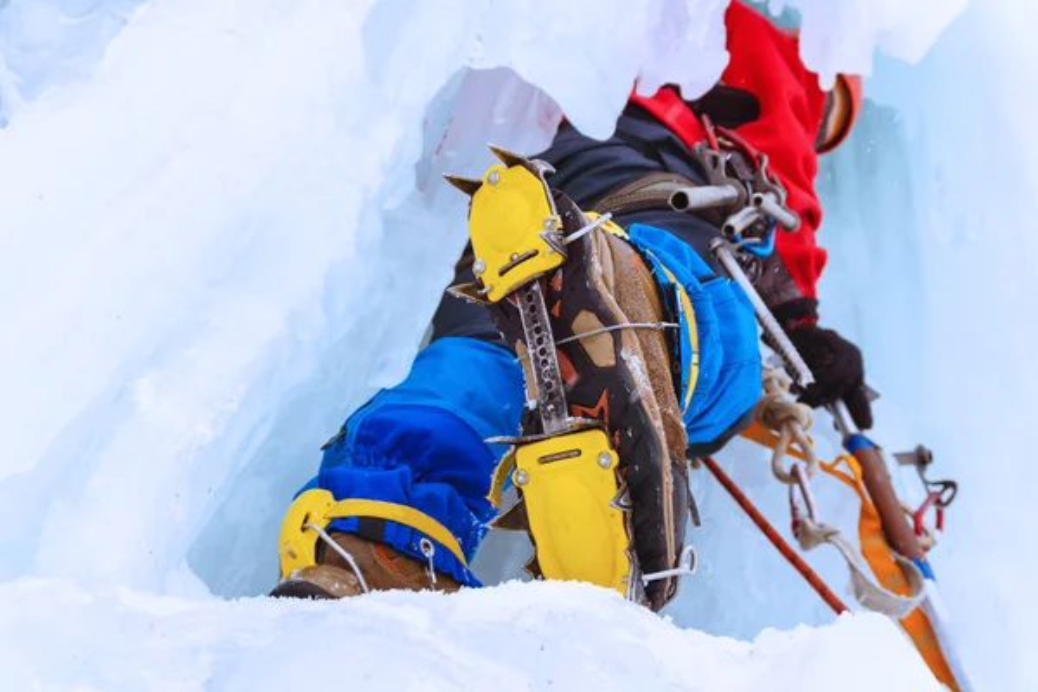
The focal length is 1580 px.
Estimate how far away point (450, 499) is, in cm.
104.4
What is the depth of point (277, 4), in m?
1.029
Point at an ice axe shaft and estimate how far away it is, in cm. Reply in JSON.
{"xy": [877, 485], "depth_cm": 133.0}
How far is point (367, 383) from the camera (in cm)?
110.9
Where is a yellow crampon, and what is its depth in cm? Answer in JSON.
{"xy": [564, 455], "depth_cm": 98.8}
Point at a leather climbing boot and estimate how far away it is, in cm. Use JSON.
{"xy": [583, 384], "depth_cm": 100.3}
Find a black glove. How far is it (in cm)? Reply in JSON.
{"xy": [827, 362], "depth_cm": 135.6}
